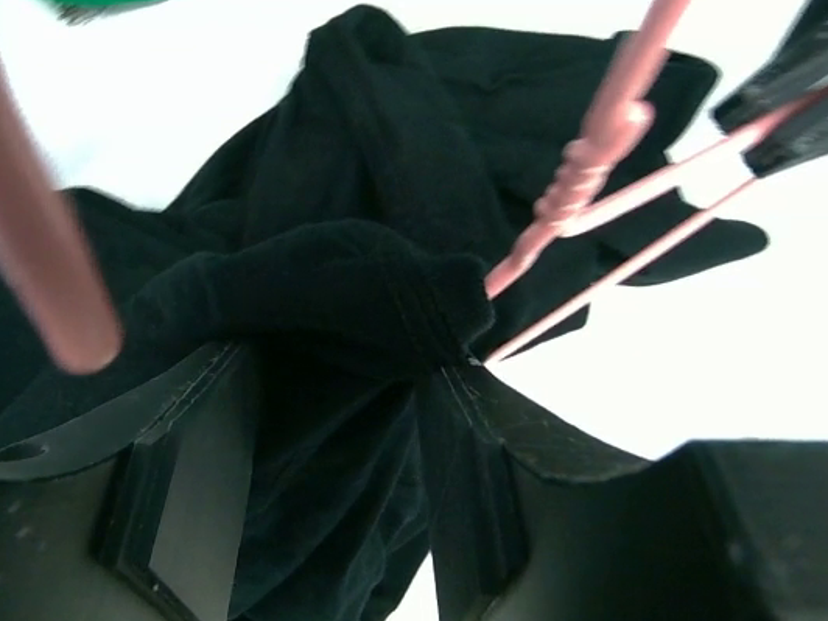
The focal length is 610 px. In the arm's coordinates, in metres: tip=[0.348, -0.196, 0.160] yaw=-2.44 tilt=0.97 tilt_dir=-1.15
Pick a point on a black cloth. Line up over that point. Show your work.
Black cloth: at (338, 235)
Going straight down, the gripper lands at: (338, 341)
Error right in the picture ~ -0.004 m
Error up in the picture ~ 0.025 m
Picture right, in the arm's axes = (cos(yaw), sin(yaw)) = (cos(-2.44), sin(-2.44)) = (-0.764, -0.645)
Picture up, in the arm's axes = (-sin(yaw), cos(yaw)) = (0.645, -0.764)
Move = error right * picture right + error up * picture up = -0.004 * (-0.764, -0.645) + 0.025 * (0.645, -0.764) = (0.019, -0.017) m
New position = tip + move = (0.348, -0.196) + (0.019, -0.017) = (0.367, -0.213) m
Length of the move = sqrt(0.019**2 + (-0.017)**2) = 0.025 m
Lined up already (within 0.02 m)? 0.025 >= 0.02, so no
